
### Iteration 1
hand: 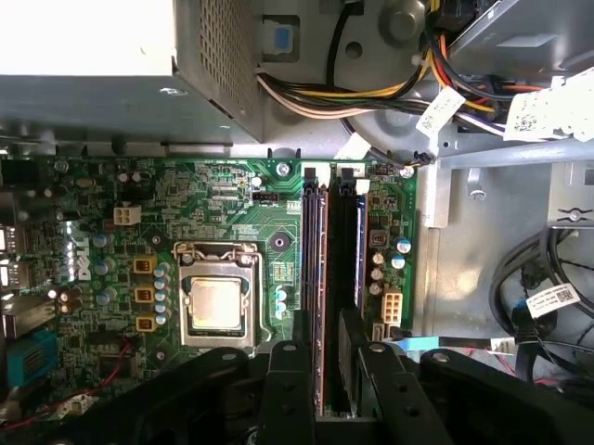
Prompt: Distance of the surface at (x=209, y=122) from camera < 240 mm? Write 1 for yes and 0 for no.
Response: 1

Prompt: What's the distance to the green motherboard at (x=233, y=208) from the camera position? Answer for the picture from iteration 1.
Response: 219 mm

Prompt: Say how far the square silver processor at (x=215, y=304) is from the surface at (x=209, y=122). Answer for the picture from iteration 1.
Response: 122 mm


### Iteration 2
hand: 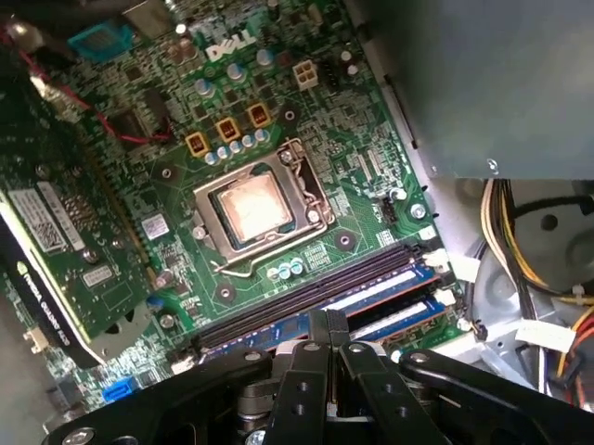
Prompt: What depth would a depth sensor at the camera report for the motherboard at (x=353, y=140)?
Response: 199 mm

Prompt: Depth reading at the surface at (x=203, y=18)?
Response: 192 mm

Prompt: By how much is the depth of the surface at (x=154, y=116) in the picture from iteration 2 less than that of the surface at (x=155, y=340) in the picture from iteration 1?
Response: 32 mm

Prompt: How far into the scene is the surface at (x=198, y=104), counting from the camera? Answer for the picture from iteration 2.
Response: 198 mm

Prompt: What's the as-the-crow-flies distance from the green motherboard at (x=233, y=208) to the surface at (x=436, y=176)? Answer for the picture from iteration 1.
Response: 123 mm

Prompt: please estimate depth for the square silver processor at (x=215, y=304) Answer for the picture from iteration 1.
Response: 221 mm

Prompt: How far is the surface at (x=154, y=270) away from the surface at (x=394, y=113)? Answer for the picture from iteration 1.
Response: 171 mm

